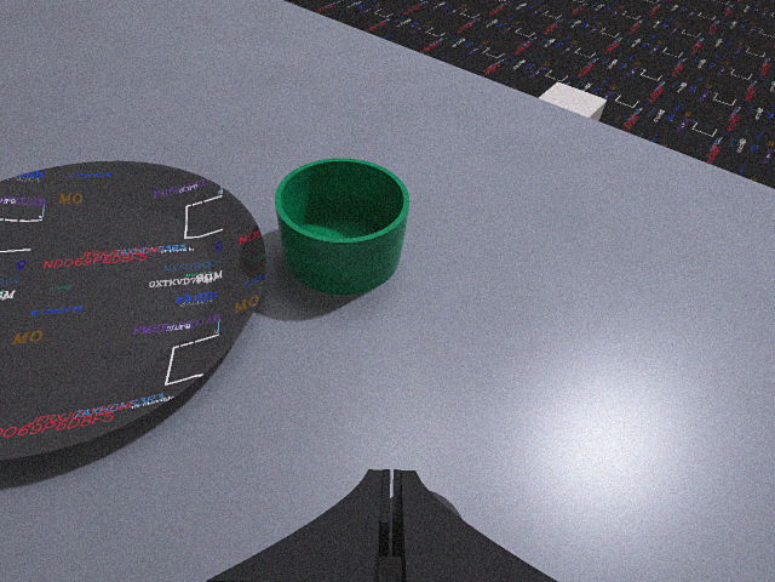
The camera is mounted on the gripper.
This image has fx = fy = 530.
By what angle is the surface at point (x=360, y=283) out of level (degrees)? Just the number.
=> 86
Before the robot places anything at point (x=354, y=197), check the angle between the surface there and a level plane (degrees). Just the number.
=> 87
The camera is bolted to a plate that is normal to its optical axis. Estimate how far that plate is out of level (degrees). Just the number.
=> 42
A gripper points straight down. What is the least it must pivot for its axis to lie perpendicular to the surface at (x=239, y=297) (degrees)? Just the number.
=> 21
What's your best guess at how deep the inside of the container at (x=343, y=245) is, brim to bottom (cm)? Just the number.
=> 4.2
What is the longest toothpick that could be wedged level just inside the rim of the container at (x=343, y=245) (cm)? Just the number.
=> 7.4
